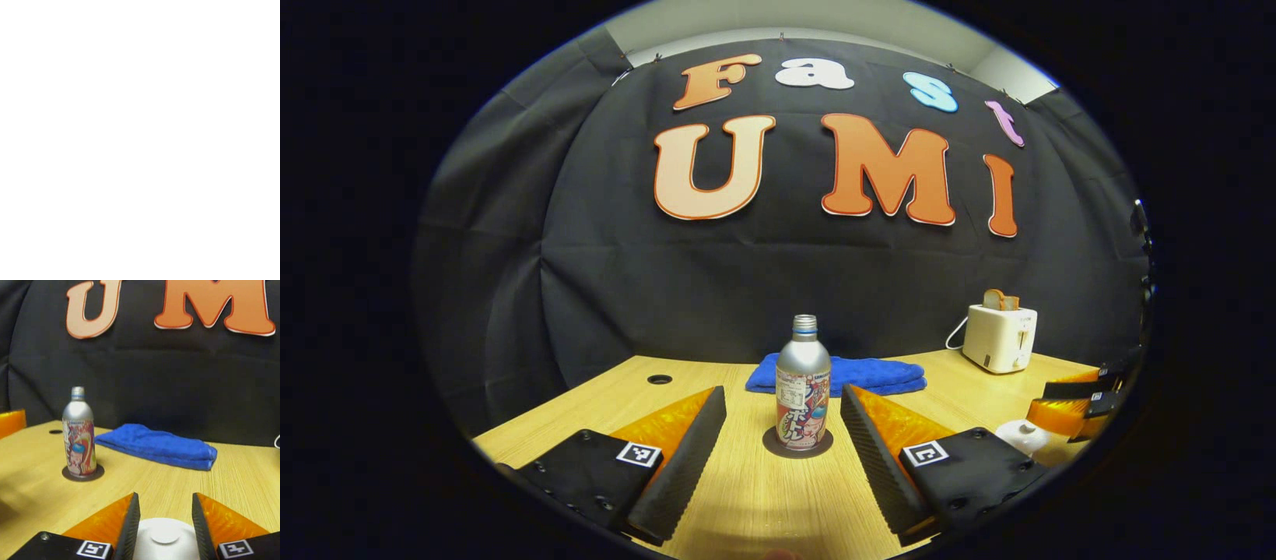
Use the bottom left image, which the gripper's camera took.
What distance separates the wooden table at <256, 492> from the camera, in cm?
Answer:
29.5 cm.
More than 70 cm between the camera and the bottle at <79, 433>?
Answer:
No.
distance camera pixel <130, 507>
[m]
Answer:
0.118 m.
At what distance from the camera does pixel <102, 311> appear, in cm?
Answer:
57.4 cm.
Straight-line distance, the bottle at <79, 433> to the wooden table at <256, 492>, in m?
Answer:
0.371 m.
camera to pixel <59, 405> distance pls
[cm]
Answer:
82.5 cm.
